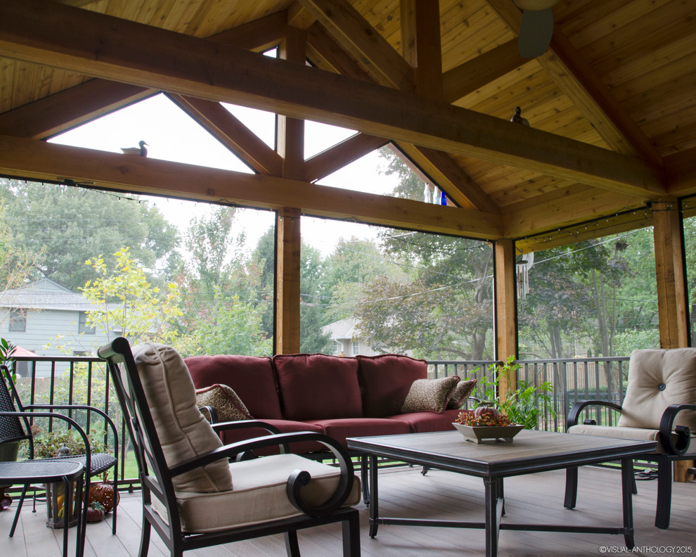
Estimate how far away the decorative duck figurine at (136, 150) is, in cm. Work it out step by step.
Edges: (120, 148), (147, 152)
Physical size ≈ 22.1 cm
Size in pixels = √((147 - 120)² + (152 - 148)²) = 27 px
Focal length ≈ 560 px
Depth = focal length · physical size / size in pixels = 560 · 22.1 / 27 = 458.4 cm
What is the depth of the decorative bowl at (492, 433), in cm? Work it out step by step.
Edges: (452, 425), (523, 427)
Physical size ≈ 35.6 cm
Size in pixels = √((523 - 452)² + (427 - 425)²) = 71 px
Depth = focal length · physical size / size in pixels = 560 · 35.6 / 71 = 280.8 cm
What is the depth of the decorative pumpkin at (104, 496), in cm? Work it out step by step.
Edges: (88, 498), (120, 498)
Physical size ≈ 18.4 cm
Size in pixels = 120 - 88 = 32 px
Depth = focal length · physical size / size in pixels = 560 · 18.4 / 32 = 322.0 cm
